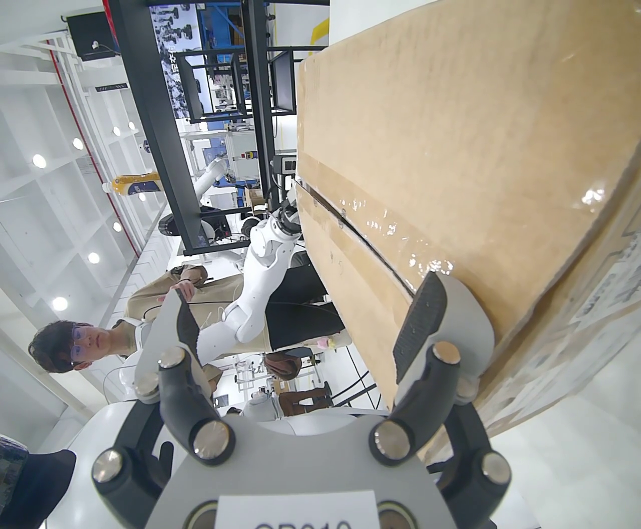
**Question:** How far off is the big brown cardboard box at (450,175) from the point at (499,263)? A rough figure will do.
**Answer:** Approx. 4 cm.

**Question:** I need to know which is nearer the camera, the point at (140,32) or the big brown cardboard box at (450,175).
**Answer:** The big brown cardboard box at (450,175).

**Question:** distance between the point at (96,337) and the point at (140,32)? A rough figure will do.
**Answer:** Approx. 101 cm.

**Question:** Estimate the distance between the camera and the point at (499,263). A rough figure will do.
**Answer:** Approx. 8 cm.

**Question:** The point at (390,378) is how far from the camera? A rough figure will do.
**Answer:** Approx. 19 cm.

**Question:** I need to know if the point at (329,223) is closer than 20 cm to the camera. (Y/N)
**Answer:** N.

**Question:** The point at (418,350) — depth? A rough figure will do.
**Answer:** Approx. 8 cm.

